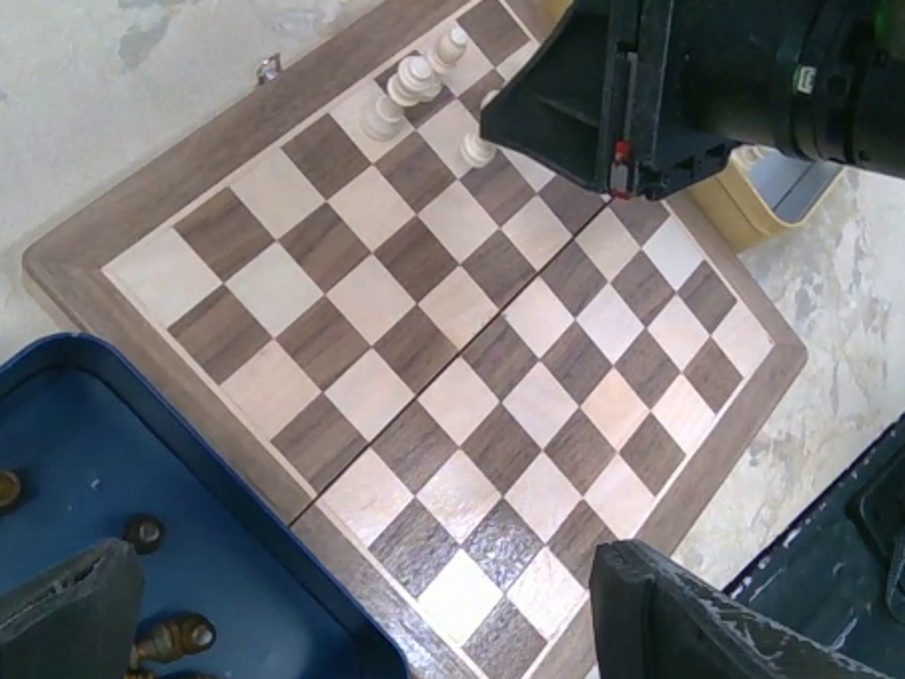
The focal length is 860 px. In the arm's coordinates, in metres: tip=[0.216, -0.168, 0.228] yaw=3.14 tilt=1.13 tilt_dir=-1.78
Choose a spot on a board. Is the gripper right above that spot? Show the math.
Board: at (459, 345)
Spot straight below the gripper: (179, 604)
Offset right in the picture ≈ 0.111 m
Offset up in the picture ≈ 0.114 m
Picture right, in the arm's axes = (cos(yaw), sin(yaw)) = (cos(3.14), sin(3.14)) = (-1.000, 0.002)
Picture up, in the arm's axes = (-sin(yaw), cos(yaw)) = (-0.002, -1.000)
Move = offset right × picture right + offset up × picture up = 0.111 × (-1.000, 0.002) + 0.114 × (-0.002, -1.000) = (-0.111, -0.114) m
Target = tip + move = (0.216, -0.168) + (-0.111, -0.114) = (0.105, -0.282) m
Distance to move = √((-0.111)² + (-0.114)²) = 0.159 m
Lined up (within 0.02 m)? 0.159 ≥ 0.02, so no
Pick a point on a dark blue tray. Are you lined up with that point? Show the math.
Dark blue tray: at (63, 417)
Spot straight below the gripper: (179, 604)
Offset right in the picture ≈ -0.050 m
Offset up in the picture ≈ 0.069 m
Picture right, in the arm's axes = (cos(yaw), sin(yaw)) = (cos(3.14), sin(3.14)) = (-1.000, 0.002)
Picture up, in the arm's axes = (-sin(yaw), cos(yaw)) = (-0.002, -1.000)
Move = offset right × picture right + offset up × picture up = -0.050 × (-1.000, 0.002) + 0.069 × (-0.002, -1.000) = (0.050, -0.069) m
Target = tip + move = (0.216, -0.168) + (0.050, -0.069) = (0.266, -0.237) m
Distance to move = √(0.050² + (-0.069)²) = 0.085 m
Lined up (within 0.02 m)? 0.085 ≥ 0.02, so no
